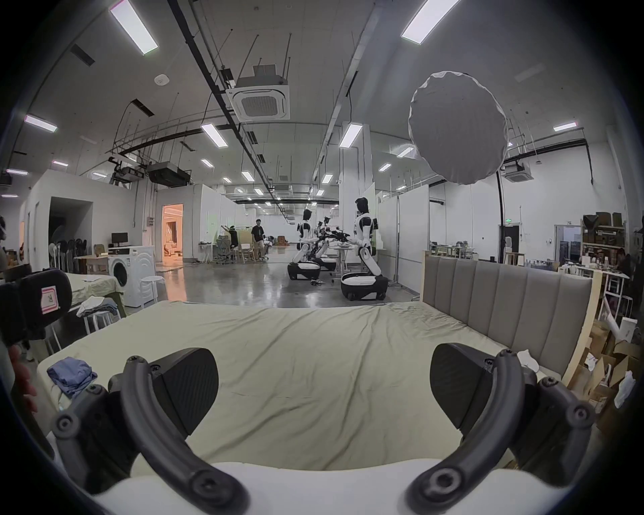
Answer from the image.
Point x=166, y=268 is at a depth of 513 cm.
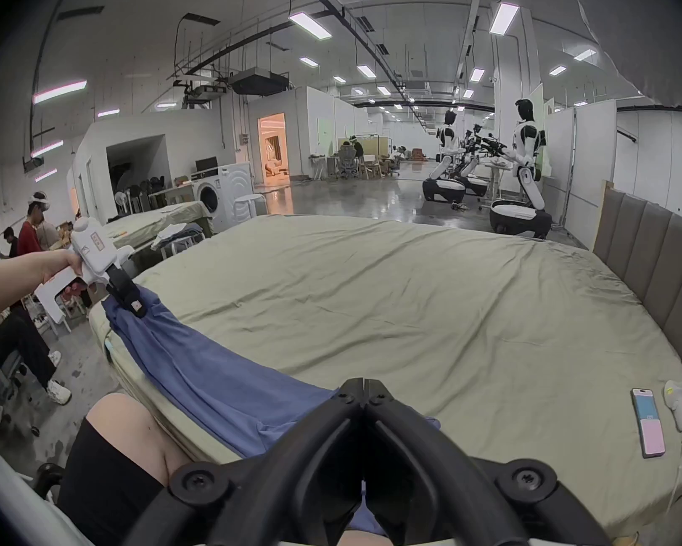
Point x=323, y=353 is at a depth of 44 cm.
